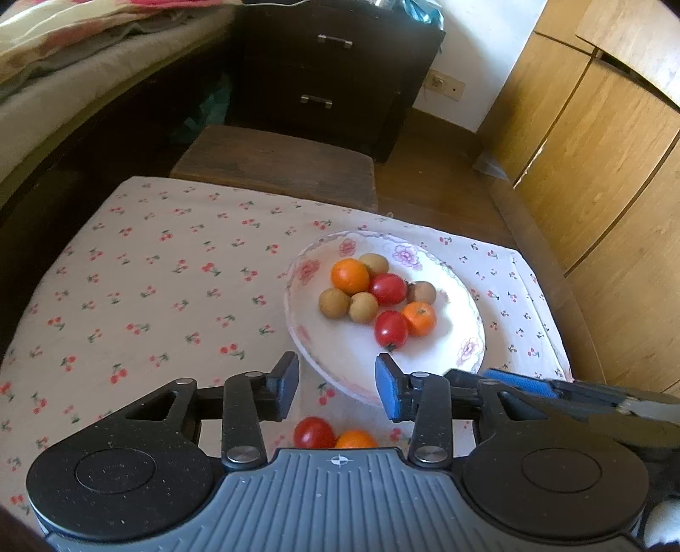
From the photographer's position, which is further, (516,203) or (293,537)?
(516,203)

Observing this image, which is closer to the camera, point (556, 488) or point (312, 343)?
point (556, 488)

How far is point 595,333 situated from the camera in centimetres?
59.5

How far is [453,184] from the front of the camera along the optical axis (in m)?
1.08

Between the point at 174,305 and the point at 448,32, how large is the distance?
1336 mm

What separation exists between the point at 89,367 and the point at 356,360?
216mm

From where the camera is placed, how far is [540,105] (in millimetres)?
815

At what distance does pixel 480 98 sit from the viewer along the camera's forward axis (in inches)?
43.59

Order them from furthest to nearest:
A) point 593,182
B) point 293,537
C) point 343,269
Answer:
point 593,182, point 343,269, point 293,537

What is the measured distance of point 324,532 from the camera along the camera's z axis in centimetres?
4.0

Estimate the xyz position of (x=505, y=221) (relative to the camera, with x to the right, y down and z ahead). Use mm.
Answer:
(602, -242, 1021)

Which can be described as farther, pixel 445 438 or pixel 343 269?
pixel 343 269

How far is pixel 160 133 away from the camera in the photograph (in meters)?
0.46

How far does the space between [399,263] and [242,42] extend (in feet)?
2.60

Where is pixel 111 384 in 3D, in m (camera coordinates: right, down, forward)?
(-0.165, 0.070, 0.180)

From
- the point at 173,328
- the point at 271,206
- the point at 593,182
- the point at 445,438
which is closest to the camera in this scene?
the point at 445,438

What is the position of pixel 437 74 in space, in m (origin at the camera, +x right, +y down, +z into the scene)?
(0.406, -0.880, 1.048)

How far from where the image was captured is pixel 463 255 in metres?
0.39

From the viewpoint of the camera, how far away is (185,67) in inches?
18.06

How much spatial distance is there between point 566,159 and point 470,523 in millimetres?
1047

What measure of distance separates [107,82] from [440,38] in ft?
2.65

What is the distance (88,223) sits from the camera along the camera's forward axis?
0.851 feet

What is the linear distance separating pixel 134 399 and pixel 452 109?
4.776 feet
